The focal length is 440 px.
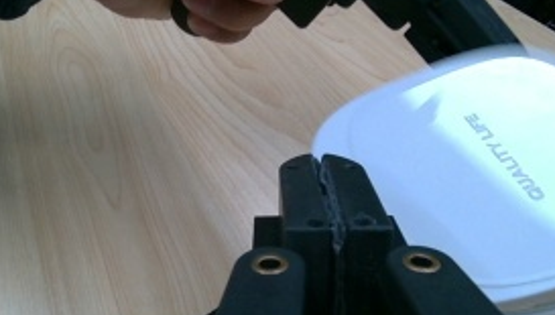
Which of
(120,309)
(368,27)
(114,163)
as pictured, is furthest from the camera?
(368,27)

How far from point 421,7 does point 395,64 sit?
0.240 metres

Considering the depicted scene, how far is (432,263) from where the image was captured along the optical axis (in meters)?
0.070

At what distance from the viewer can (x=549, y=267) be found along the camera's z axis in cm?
9.1

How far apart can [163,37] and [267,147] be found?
0.502 ft

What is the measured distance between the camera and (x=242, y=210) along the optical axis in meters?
0.254

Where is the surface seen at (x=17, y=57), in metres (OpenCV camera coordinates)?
(-0.195, -0.075, 0.331)

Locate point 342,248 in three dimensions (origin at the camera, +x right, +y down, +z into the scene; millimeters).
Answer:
(12, 16, 79)

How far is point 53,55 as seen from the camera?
0.338 metres

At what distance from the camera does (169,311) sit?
207 millimetres

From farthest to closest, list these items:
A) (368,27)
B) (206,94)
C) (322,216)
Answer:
(368,27) → (206,94) → (322,216)

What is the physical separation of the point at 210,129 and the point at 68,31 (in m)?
0.164

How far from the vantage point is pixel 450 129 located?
5.11 inches

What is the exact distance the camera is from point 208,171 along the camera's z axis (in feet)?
0.896

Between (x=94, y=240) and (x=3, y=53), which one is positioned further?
(x=3, y=53)

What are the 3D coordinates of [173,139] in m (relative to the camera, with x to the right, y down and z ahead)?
(-0.068, -0.012, 0.290)

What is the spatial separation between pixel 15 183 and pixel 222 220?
0.391ft

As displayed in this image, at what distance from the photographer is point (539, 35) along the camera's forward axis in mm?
462

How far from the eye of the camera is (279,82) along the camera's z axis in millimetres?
349

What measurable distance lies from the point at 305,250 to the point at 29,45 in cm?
34.6

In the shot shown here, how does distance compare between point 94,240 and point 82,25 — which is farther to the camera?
point 82,25

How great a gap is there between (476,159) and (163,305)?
0.157 metres
